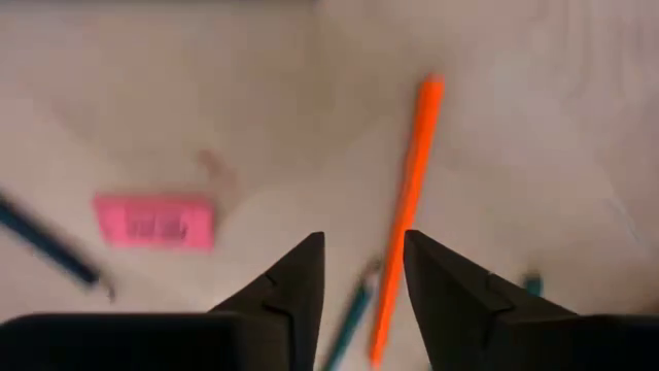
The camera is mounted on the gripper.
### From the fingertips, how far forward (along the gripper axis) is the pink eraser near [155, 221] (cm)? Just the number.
3.7

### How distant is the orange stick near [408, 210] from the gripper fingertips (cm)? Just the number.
5.2

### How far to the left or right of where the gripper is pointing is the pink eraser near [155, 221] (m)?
left by 0.089

